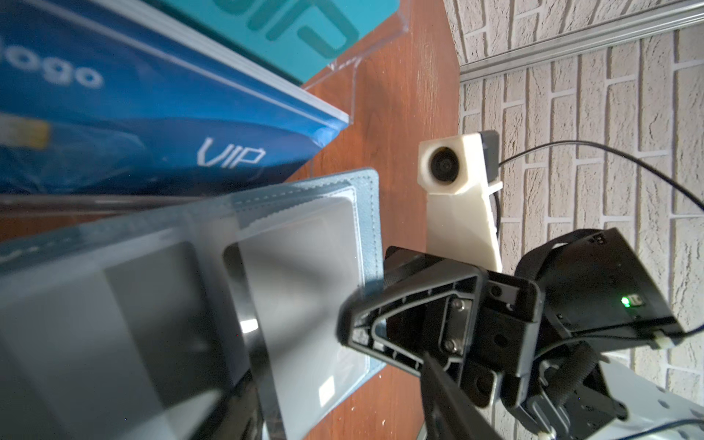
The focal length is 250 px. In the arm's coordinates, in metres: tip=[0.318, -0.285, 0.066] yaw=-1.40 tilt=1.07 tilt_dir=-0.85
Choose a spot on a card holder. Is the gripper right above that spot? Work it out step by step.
Card holder: pixel (367, 213)
Where the gripper would land: (320, 364)
Error right in the picture ~ 0.012 m
Error up in the picture ~ 0.058 m
Picture right, in the arm's axes = (cos(yaw), sin(yaw)) = (cos(-1.40), sin(-1.40)) = (0.170, -0.985)
Picture up, in the arm's axes = (-sin(yaw), cos(yaw)) = (0.985, 0.170)
Move = error right * picture right + error up * picture up = 0.012 * (0.170, -0.985) + 0.058 * (0.985, 0.170) = (0.059, -0.002) m
Target = tip + move = (0.318, -0.285) + (0.059, -0.002) = (0.377, -0.287) m
Length of the move = sqrt(0.059**2 + (-0.002)**2) = 0.059 m
Lined up (within 0.02 m)? 0.059 >= 0.02, so no
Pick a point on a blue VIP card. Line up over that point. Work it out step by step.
Blue VIP card: pixel (228, 153)
Where the gripper would land: (320, 364)
Error right in the picture ~ -0.035 m
Error up in the picture ~ 0.073 m
Picture right, in the arm's axes = (cos(yaw), sin(yaw)) = (cos(-1.40), sin(-1.40)) = (0.170, -0.985)
Picture up, in the arm's axes = (-sin(yaw), cos(yaw)) = (0.985, 0.170)
Move = error right * picture right + error up * picture up = -0.035 * (0.170, -0.985) + 0.073 * (0.985, 0.170) = (0.066, 0.047) m
Target = tip + move = (0.318, -0.285) + (0.066, 0.047) = (0.384, -0.238) m
Length of the move = sqrt(0.066**2 + 0.047**2) = 0.081 m
Lined up before the move (within 0.02 m)? 0.081 >= 0.02, so no
